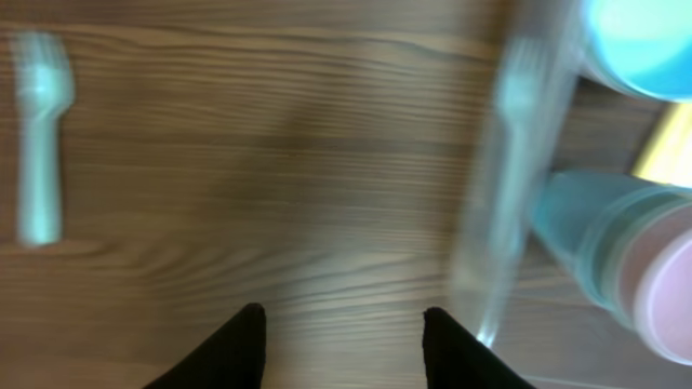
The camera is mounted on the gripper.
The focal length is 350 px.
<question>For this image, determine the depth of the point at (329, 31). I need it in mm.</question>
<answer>approximately 233 mm</answer>
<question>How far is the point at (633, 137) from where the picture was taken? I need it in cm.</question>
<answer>approximately 25.3 cm</answer>
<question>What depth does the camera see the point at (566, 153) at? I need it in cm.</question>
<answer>approximately 25.7 cm</answer>
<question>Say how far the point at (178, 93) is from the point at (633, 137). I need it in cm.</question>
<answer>approximately 32.8 cm</answer>
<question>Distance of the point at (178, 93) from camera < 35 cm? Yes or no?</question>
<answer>yes</answer>
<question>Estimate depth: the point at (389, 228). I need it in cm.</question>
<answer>approximately 27.5 cm</answer>
